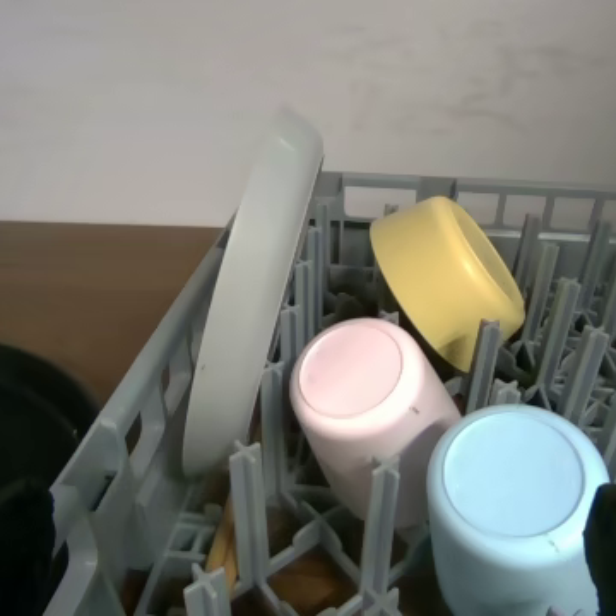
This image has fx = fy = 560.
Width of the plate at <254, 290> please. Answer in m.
0.03 meters
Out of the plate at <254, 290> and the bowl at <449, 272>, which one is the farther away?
My answer is the bowl.
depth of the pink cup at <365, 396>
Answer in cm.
Around 22 centimeters.
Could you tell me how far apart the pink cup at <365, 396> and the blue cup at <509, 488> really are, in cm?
Around 6 centimeters, point to point.
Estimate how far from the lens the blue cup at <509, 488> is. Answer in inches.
It's 7 inches away.
